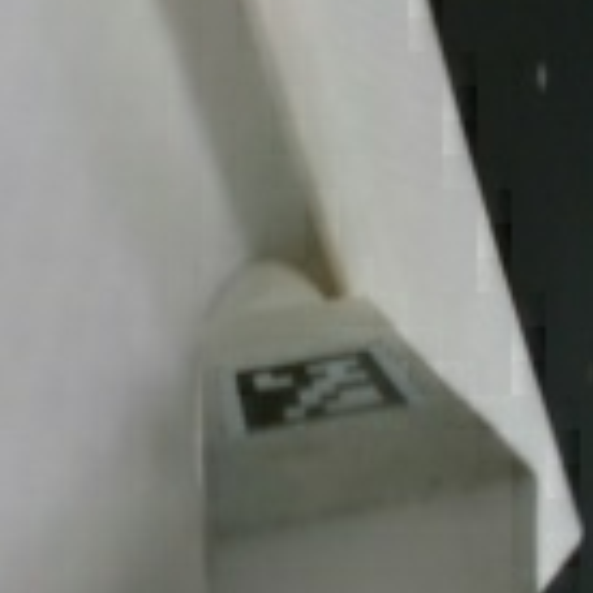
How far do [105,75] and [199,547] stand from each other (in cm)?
6.2

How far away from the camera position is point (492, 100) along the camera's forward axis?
156 millimetres

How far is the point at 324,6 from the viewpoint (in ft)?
0.396

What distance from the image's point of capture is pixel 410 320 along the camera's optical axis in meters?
0.129

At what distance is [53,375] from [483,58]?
0.337ft

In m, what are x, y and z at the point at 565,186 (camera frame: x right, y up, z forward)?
(0.064, 0.015, 0.161)

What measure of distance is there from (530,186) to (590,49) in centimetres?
2.2

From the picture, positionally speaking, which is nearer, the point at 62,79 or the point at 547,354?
the point at 62,79

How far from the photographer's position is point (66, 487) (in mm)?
149

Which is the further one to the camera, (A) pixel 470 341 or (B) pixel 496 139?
(B) pixel 496 139

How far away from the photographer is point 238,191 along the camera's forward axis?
0.149 metres

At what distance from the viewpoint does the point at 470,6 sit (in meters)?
0.153

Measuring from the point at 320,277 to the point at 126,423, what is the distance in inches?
1.83

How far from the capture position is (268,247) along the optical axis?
0.494 feet

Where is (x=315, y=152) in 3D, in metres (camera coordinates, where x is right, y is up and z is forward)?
(0.004, 0.015, 0.123)

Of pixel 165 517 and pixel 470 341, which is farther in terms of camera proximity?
pixel 165 517

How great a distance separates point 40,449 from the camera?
0.484 ft

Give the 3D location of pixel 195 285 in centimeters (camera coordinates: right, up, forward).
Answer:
(-2.2, 0.1, 14.9)

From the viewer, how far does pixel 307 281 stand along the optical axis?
150 millimetres

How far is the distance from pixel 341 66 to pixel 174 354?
54mm

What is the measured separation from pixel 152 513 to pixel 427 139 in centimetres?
7.6
